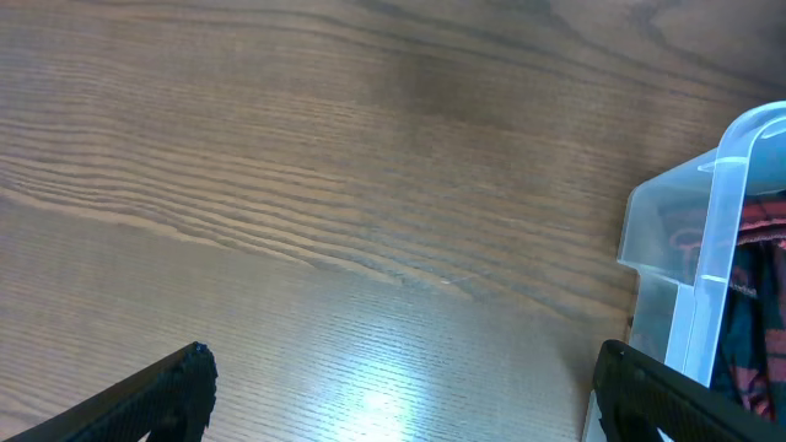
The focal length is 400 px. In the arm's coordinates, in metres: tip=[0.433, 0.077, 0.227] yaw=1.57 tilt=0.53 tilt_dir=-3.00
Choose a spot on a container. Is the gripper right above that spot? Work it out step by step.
Container: pixel (685, 203)
Spot straight below the gripper: (416, 281)
Error right in the picture: about 0.163 m
Error up in the picture: about 0.056 m
Picture right, in the arm's axes = (cos(yaw), sin(yaw)) = (cos(1.57), sin(1.57)) = (0.001, 1.000)
Picture up, in the arm's axes = (-sin(yaw), cos(yaw)) = (-1.000, 0.001)
Move = error right * picture right + error up * picture up = 0.163 * (0.001, 1.000) + 0.056 * (-1.000, 0.001) = (-0.056, 0.163) m
New position = tip + move = (0.433, 0.077) + (-0.056, 0.163) = (0.377, 0.240) m
Length of the move = sqrt((-0.056)^2 + 0.163^2) = 0.172 m
Lined up (within 0.02 m)? 0.172 >= 0.02, so no
